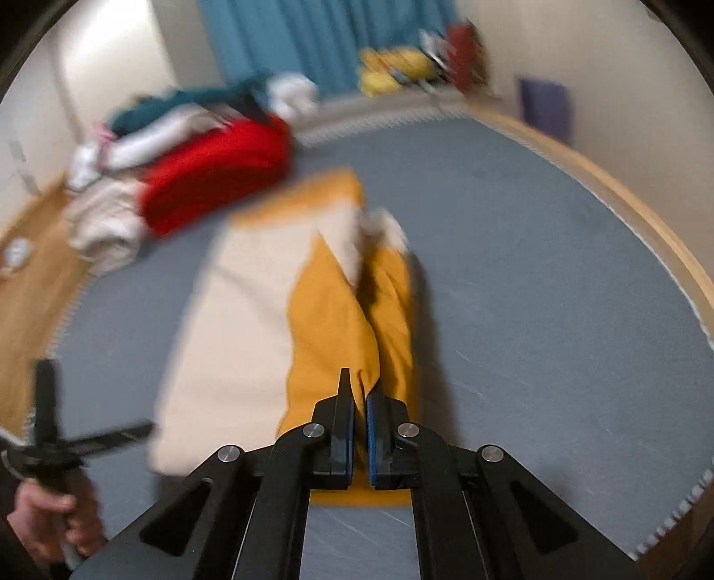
Along the viewing direction, how far away is the grey quilted mat at x=535, y=277 (cm)? A rough figure will do.

Approx. 34 cm

Can you tell how far the spot at pixel x=314, y=105 is from the camera (cm)? A rough figure will do.

Approx. 107 cm

Can you tell how far the spot at pixel x=164, y=108 is from the camera (cm)? A rough figure will do.

Approx. 65 cm

Tell me how far into the scene the spot at pixel x=270, y=155 sits, measured from the camera. Give it in cm. A rough figure will do.

Approx. 73 cm

